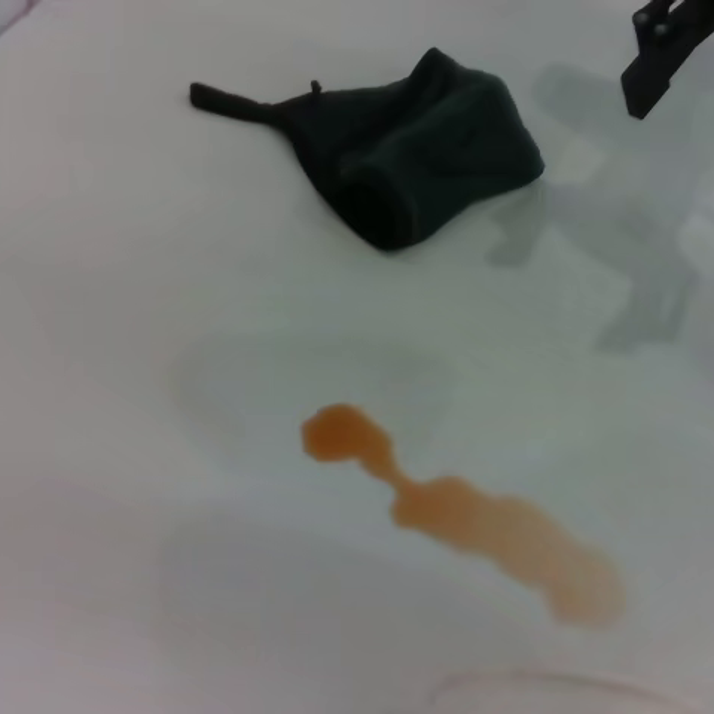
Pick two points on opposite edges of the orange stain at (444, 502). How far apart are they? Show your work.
Actual size ≈ 13.1 cm
Endpoints: (306, 422), (622, 606)
Size in pixels = √((622 − 306)² + (606 − 422)²) = 366 px
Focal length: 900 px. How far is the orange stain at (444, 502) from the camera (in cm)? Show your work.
Depth = focal length × actual size / size in pixels = 900 × 13.1 / 366 = 32.2 cm
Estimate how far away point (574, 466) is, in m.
0.35
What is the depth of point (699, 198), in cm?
46.9
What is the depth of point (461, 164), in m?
0.43
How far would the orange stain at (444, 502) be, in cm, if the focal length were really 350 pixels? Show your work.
Depth = focal length × actual size / size in pixels = 350 × 13.1 / 366 = 12.5 cm
